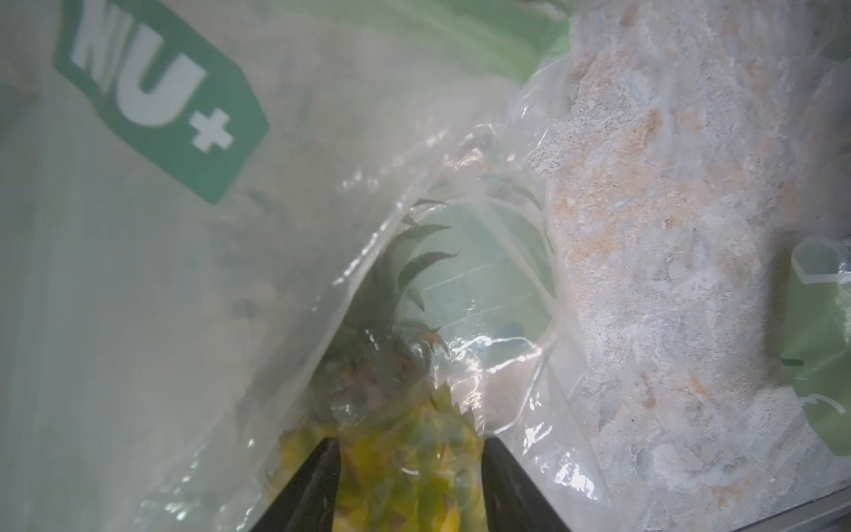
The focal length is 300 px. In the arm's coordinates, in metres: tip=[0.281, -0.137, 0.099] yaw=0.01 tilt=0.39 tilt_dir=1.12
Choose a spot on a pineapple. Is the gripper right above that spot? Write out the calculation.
Pineapple: pixel (406, 486)
Where the gripper would land: (388, 351)
Offset right in the image: about -0.002 m
Offset up in the image: about -0.014 m
Image right, in the arm's axes = (cos(yaw), sin(yaw)) = (cos(0.01), sin(0.01)) = (1.000, 0.010)
Image up, in the arm's axes = (-sin(yaw), cos(yaw)) = (-0.010, 1.000)
Move = offset right * image right + offset up * image up = -0.002 * (1.000, 0.010) + (-0.014) * (-0.010, 1.000) = (-0.002, -0.014) m
Target = tip + move = (0.281, -0.137) + (-0.002, -0.014) = (0.279, -0.151) m
Distance to move = sqrt((-0.002)^2 + (-0.014)^2) = 0.014 m
Lined up (within 0.02 m)? 0.014 < 0.02, so yes
